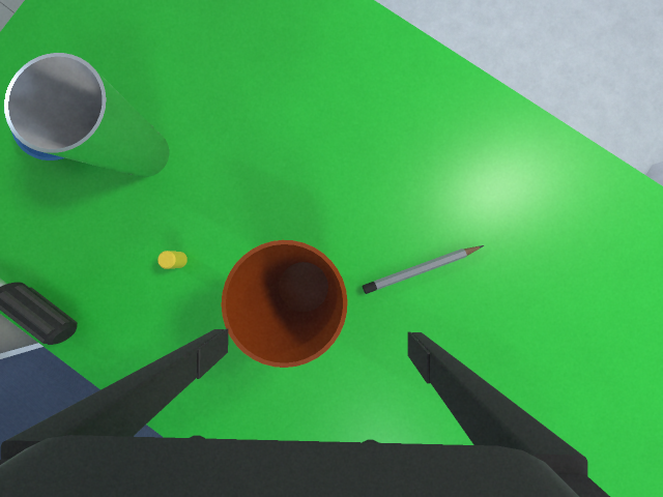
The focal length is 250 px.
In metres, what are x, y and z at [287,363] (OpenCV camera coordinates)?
(-0.029, 0.076, 0.167)

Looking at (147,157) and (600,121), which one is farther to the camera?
(600,121)

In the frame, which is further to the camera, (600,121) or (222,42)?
(600,121)

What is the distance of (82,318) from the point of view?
0.913 feet

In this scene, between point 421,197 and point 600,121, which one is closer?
point 421,197

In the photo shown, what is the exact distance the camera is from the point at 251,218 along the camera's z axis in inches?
11.06

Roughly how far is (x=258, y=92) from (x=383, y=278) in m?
0.251

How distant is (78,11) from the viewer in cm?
29.6

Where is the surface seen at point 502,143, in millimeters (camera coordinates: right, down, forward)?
(190, -117, 281)

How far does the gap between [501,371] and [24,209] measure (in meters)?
0.555

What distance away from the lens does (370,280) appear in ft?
0.905

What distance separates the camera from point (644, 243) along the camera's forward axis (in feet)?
0.897

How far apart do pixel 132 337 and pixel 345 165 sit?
30.1 centimetres

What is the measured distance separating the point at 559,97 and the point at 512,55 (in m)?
0.278

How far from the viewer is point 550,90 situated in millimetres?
1103

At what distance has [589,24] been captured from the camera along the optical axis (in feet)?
3.656

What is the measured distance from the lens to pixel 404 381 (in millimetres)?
270
